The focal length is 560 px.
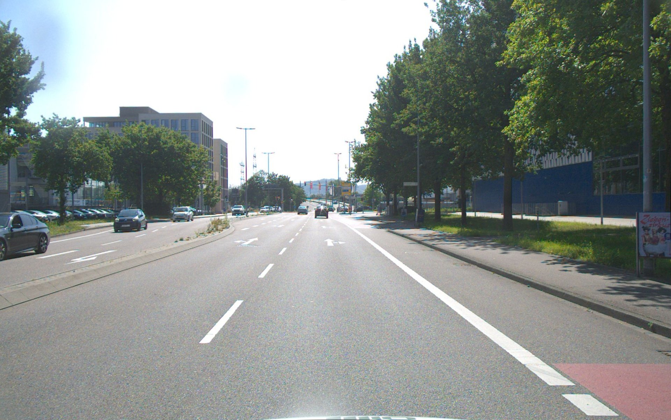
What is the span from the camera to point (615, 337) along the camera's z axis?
6.85 m

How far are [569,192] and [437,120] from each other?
1116 inches

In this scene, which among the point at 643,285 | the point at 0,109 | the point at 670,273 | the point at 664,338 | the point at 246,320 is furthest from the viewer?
the point at 0,109

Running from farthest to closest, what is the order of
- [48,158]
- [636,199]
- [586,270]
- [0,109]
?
[48,158], [636,199], [0,109], [586,270]

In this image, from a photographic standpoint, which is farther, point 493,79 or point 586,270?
point 493,79

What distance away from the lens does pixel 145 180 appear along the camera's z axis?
65.9 m

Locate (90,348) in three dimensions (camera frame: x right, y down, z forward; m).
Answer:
(-2.74, 1.47, 6.16)

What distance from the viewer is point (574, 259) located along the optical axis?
14862 mm

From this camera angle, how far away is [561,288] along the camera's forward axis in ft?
34.2

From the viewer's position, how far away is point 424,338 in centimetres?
681

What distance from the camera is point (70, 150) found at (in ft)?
154

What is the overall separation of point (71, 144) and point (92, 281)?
1743 inches

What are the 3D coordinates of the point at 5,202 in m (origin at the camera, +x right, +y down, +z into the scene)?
(-25.84, -0.27, 43.44)

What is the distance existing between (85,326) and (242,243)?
53.4ft

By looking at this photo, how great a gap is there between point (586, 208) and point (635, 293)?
47060 millimetres

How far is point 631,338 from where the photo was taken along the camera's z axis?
6.78m

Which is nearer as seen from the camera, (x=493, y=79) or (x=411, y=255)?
(x=411, y=255)

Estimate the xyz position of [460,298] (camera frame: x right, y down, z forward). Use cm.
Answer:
(208, 151, 978)

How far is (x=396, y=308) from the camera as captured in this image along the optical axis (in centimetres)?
878

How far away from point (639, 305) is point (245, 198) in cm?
6189

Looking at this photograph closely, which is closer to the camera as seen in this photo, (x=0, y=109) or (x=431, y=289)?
(x=431, y=289)

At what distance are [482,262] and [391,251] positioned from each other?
480 centimetres

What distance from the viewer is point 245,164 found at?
2690 inches
